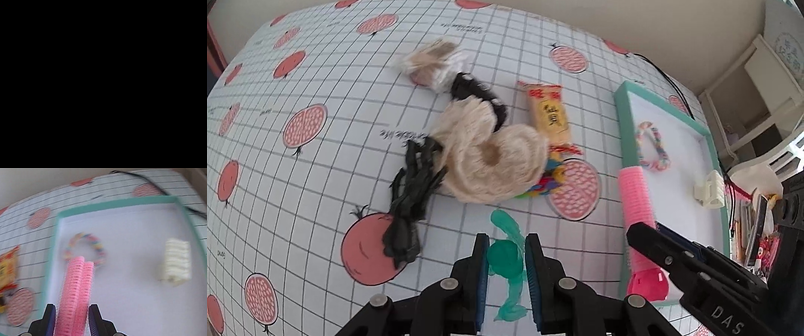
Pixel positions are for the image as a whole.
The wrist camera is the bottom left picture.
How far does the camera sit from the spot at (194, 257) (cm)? 20.0 centimeters
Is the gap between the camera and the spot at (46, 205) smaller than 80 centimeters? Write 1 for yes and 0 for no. 1
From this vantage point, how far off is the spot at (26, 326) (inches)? 7.4 inches
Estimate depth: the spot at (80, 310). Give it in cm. 11.2 centimeters
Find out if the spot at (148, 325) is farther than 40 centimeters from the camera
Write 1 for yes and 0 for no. 0
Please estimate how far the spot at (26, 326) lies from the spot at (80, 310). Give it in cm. 14.4 centimeters
